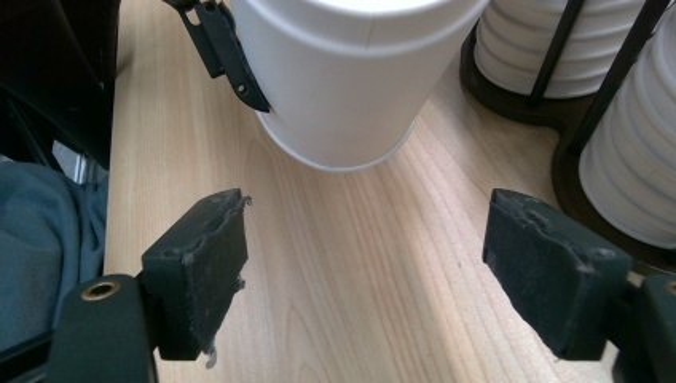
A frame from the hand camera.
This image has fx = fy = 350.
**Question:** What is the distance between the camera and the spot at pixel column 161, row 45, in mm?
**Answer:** About 349mm.

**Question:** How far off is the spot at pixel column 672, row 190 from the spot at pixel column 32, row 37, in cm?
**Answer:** Around 43.5cm.

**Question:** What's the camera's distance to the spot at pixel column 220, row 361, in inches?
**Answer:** Its depth is about 7.4in.

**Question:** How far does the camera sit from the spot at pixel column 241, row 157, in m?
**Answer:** That's 0.252m.

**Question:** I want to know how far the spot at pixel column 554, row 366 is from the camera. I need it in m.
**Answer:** Roughly 0.152m.

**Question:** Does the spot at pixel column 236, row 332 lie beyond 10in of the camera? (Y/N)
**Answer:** N

